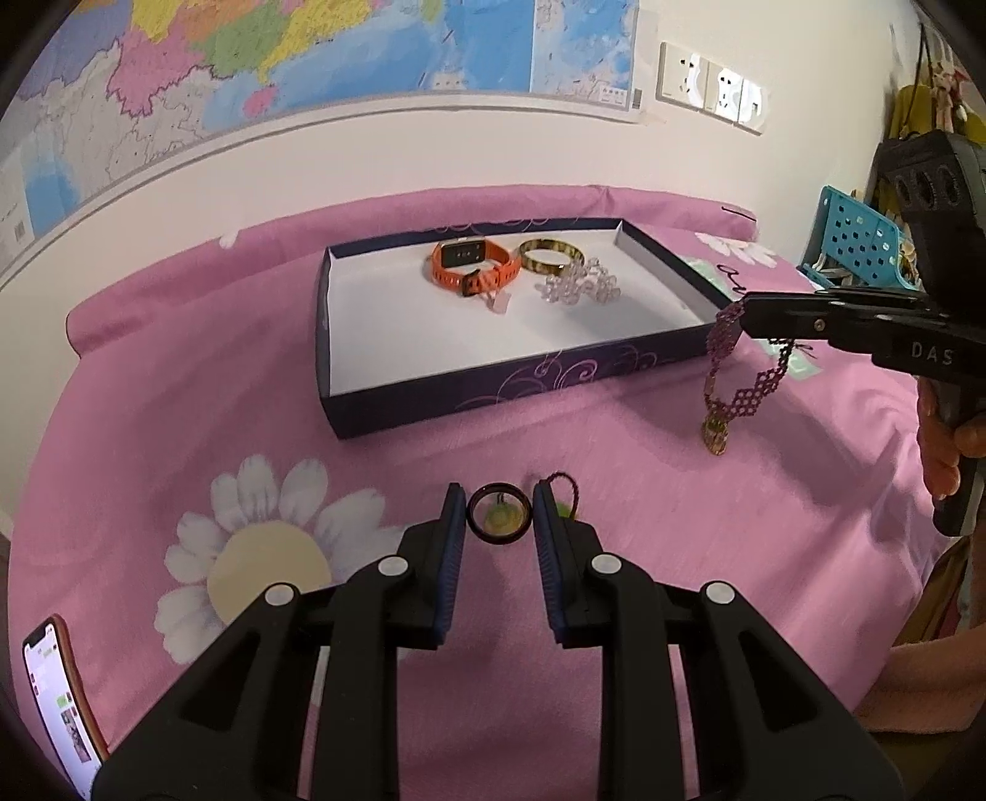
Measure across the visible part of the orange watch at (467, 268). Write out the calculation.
True size ≈ 7.0 cm
Endpoints: (431, 268), (520, 268)
Size in pixels = 520 − 431 = 89 px
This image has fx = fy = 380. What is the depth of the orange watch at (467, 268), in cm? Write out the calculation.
Depth = focal length × true size ÷ size in pixels = 380 × 7.0 ÷ 89 = 29.9 cm
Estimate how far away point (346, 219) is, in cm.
33.0
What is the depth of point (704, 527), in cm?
15.9
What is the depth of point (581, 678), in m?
0.112
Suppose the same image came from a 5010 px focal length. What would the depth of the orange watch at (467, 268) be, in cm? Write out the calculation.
Depth = focal length × true size ÷ size in pixels = 5010 × 7.0 ÷ 89 = 394.0 cm
